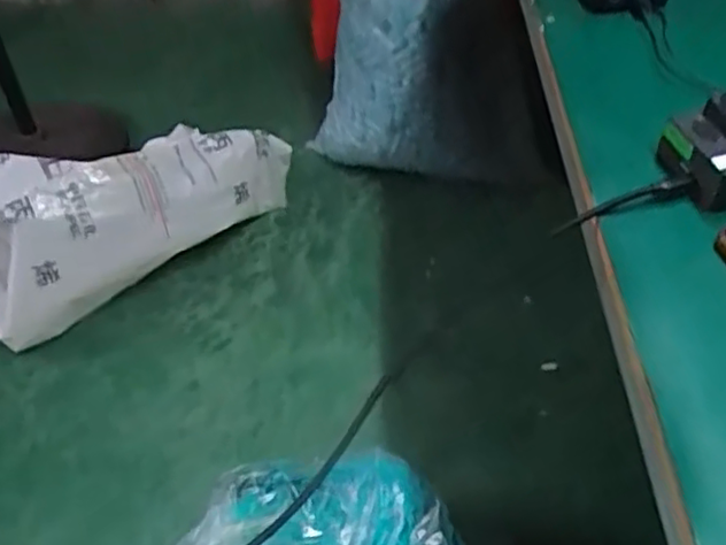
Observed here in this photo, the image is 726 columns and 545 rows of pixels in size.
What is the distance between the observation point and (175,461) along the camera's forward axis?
3.943 ft

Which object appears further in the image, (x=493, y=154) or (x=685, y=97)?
(x=493, y=154)

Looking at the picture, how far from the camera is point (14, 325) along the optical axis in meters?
1.512

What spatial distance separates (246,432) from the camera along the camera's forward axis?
1217mm

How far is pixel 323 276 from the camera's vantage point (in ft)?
5.093

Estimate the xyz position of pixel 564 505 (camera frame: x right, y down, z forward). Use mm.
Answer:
(288, 332, 1066)

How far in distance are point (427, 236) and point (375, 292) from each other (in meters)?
0.171

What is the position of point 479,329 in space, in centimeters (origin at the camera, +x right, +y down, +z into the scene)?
(22.8, 11.1, 145.9)

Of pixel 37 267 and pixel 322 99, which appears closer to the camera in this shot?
pixel 37 267

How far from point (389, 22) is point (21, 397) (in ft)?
3.319

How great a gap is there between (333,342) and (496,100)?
61.3 cm

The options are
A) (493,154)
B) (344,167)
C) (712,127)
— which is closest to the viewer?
(712,127)

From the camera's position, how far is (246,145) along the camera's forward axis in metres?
1.648

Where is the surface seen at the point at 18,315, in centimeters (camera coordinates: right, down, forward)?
(-69.8, 8.7, 150.3)

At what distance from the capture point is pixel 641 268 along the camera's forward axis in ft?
1.543

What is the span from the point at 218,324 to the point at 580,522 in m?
0.779

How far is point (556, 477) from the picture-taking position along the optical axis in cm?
111.4

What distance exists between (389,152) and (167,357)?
0.654 metres

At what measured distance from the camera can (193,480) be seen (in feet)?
3.938

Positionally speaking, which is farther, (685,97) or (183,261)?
(183,261)

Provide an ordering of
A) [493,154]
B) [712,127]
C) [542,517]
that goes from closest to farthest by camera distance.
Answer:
[712,127] → [542,517] → [493,154]

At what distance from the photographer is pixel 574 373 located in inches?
51.02

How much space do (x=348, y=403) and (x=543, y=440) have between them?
387 millimetres
